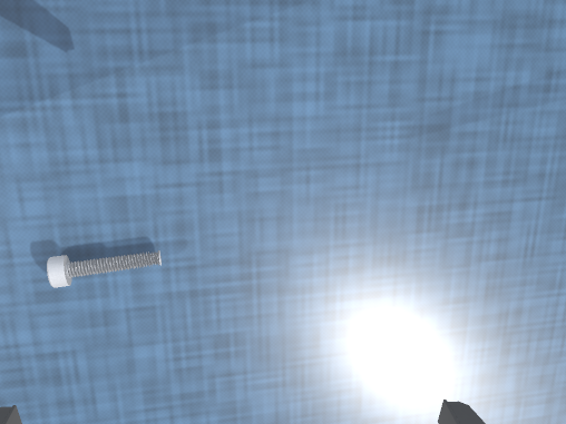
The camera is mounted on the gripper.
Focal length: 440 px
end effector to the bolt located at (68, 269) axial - 11 centimetres
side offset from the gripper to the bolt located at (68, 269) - left: 8 centimetres
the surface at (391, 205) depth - 25 centimetres
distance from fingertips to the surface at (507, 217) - 23 centimetres
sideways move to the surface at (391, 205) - right: 9 centimetres
